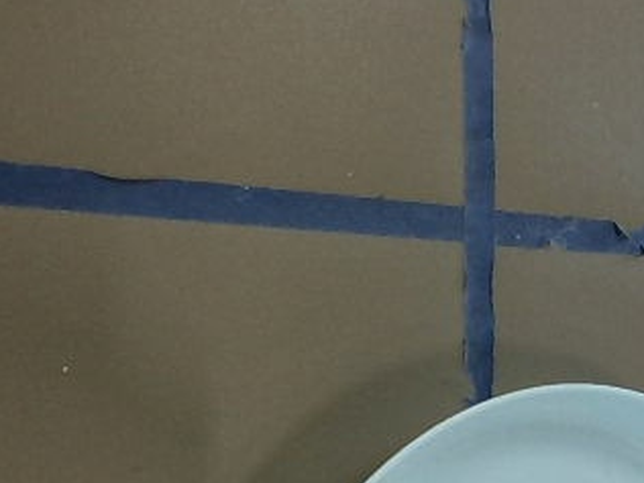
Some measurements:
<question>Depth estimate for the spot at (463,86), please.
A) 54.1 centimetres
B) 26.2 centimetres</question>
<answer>B</answer>
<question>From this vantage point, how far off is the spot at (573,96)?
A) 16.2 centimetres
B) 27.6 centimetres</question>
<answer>B</answer>
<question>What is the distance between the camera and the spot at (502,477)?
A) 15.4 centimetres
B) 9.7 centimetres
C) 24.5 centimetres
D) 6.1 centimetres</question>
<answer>C</answer>
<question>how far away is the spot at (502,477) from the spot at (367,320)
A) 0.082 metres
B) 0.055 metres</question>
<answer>B</answer>
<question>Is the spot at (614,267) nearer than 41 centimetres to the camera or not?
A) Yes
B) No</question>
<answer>A</answer>
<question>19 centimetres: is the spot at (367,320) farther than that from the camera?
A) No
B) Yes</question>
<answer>B</answer>
